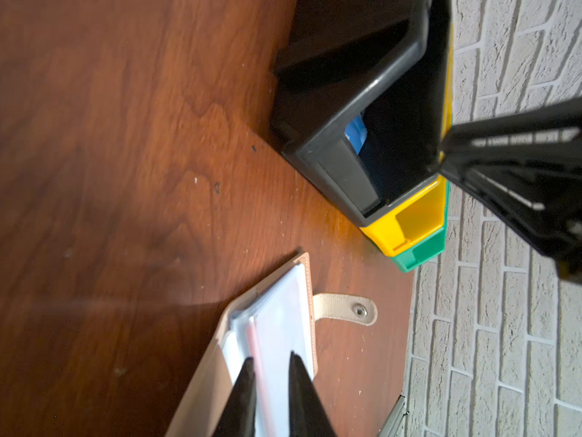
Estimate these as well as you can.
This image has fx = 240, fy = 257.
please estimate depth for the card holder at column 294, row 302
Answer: 6.3 in
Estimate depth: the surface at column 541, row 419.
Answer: 23.0 in
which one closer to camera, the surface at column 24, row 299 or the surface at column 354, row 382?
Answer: the surface at column 24, row 299
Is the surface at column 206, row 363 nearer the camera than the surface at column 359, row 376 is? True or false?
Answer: true
